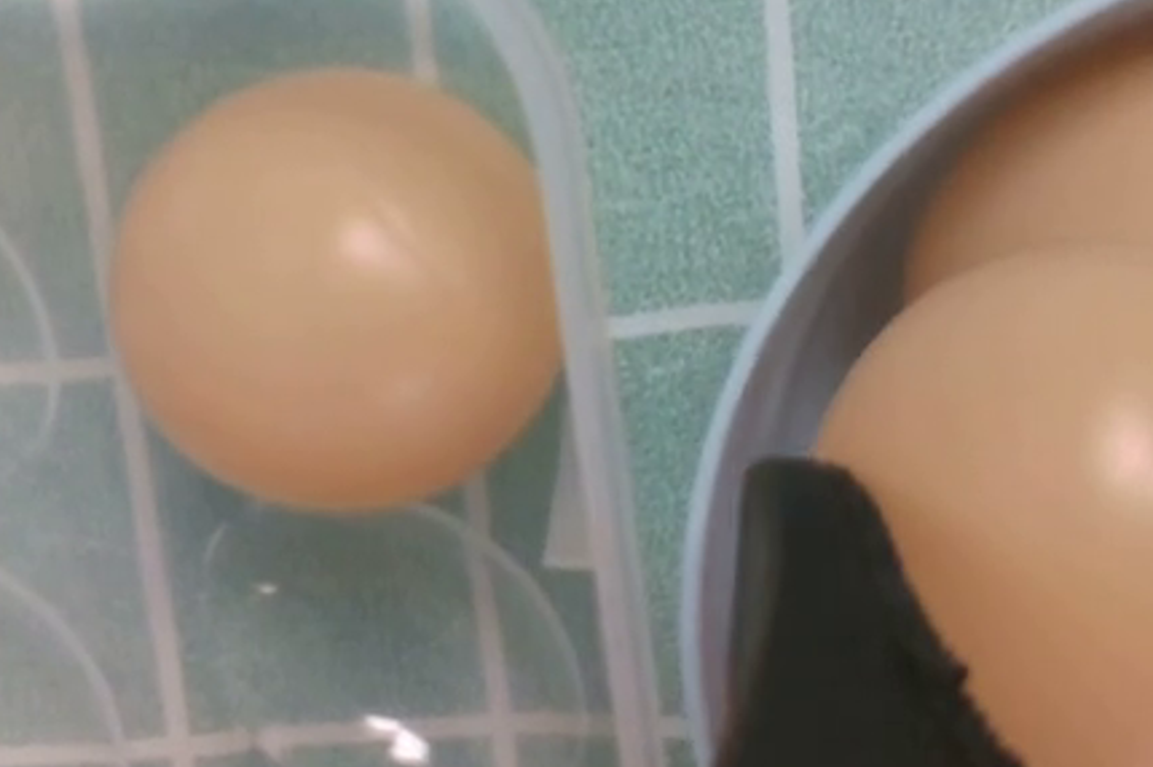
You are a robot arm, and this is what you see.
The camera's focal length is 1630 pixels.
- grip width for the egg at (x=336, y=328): 1.7 inches
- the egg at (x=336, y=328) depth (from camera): 5.9 inches
